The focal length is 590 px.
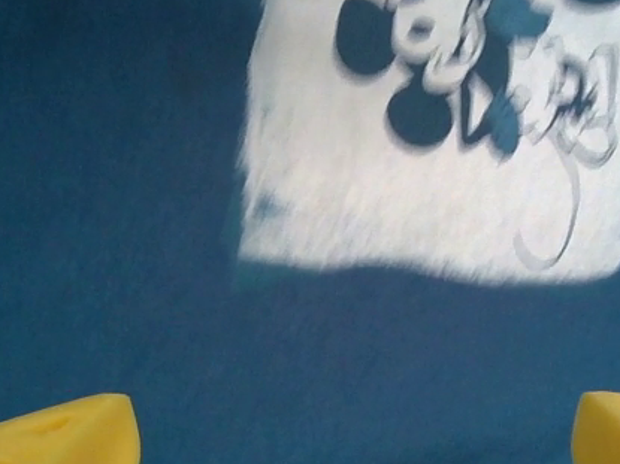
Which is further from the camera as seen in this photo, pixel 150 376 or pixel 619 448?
pixel 150 376

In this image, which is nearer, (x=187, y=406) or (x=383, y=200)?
(x=187, y=406)

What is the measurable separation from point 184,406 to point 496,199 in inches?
5.20

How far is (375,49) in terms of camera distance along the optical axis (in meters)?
0.193

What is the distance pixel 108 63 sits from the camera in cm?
15.8

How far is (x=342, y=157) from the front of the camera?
0.191 m

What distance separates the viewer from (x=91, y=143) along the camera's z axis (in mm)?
156

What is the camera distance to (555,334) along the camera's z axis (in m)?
0.232

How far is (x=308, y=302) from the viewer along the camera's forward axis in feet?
0.615

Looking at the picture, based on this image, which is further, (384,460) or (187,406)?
(384,460)

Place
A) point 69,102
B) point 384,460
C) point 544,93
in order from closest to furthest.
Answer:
1. point 69,102
2. point 384,460
3. point 544,93

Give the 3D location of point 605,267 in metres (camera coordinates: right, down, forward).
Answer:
(0.128, 0.016, 0.245)

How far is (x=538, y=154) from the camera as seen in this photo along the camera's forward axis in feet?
0.748

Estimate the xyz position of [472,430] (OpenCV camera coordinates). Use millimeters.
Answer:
(60, 73, 215)

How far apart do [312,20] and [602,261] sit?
0.160m

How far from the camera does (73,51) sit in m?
0.155

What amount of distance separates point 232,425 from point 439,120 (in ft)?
0.403

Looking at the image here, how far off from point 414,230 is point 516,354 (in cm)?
6.7

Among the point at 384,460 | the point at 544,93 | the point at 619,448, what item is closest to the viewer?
the point at 619,448

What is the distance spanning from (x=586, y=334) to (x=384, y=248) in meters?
0.106

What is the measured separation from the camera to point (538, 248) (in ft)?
0.750

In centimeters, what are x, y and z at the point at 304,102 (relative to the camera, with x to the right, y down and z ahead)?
(-0.2, -4.1, 18.4)

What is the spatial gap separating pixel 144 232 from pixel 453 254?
0.108 m
